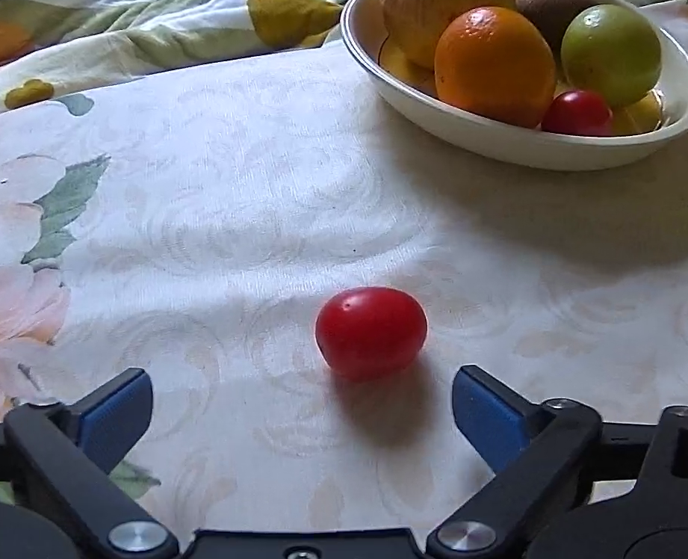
**Question:** Of the surface at x=680, y=76 and the surface at x=586, y=391, which one is farther from the camera?
**Answer:** the surface at x=680, y=76

**Question:** Tell me the distance between the bowl seen at x=511, y=143 and the surface at x=297, y=240. In mm, please.
**Answer:** ~92 millimetres

**Question:** Could you estimate how far the bowl seen at x=511, y=143 is from the camera (mm)?
**Answer:** ~208 millimetres

**Question:** does the surface at x=297, y=240 sit closer to the lens than the red tomato seen at x=370, y=332 does
(yes/no)
**Answer:** no

**Question:** Estimate how far the surface at x=680, y=76 lies from the red tomato seen at x=370, y=332 in the physical scene. In mm, please.
**Answer:** ~231 millimetres

